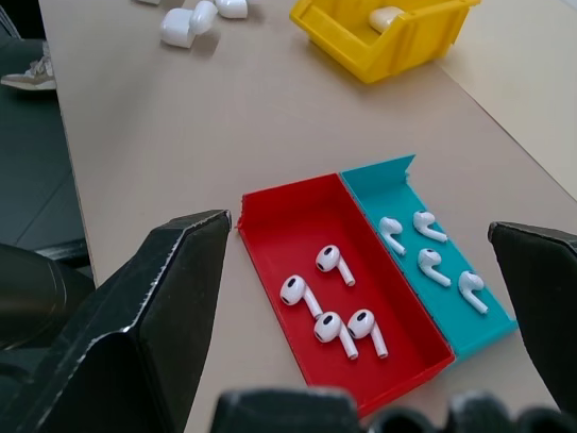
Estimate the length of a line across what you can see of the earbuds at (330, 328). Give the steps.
True size ≈ 2.5 cm
Opposite edges: (316, 320), (353, 342)
Apparent size = sqrt((353 - 316)^2 + (342 - 320)^2) = 43 px
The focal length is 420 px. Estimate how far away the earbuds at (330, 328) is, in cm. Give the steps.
Distance = focal length * true size / apparent size = 420 * 2.5 / 43 = 24.4 cm
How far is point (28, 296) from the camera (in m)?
0.402
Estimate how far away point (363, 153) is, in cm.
36.3
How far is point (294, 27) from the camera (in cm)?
47.9
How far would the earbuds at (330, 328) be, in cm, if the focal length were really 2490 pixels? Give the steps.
Distance = focal length * true size / apparent size = 2490 * 2.5 / 43 = 144.8 cm
